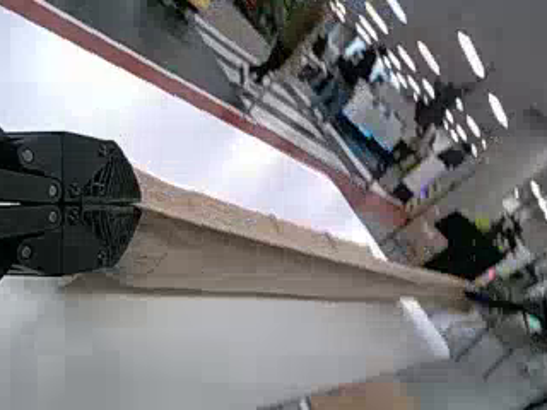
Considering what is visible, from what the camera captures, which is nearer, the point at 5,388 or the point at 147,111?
the point at 5,388

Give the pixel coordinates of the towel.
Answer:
(241, 255)

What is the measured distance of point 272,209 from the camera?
2.360 feet

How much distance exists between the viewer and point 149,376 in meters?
0.307

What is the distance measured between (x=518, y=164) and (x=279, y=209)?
632.0 cm

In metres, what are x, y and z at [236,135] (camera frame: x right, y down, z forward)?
(-0.085, -0.159, 0.851)

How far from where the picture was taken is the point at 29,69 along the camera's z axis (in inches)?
18.97

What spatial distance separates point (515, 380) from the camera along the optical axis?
415.5 cm

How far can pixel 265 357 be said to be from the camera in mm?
421

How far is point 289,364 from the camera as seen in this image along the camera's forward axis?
17.39 inches

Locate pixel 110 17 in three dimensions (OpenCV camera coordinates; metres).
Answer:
(-1.488, -1.707, 3.300)

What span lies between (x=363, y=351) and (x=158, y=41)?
156.11 inches

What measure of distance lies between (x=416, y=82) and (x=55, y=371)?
9.015 meters

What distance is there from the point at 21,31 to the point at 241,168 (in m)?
0.418

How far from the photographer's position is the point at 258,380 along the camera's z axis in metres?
0.389

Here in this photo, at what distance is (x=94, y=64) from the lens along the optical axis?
1.997ft

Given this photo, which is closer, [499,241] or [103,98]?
[103,98]

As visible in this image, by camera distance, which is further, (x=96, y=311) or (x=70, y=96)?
(x=70, y=96)
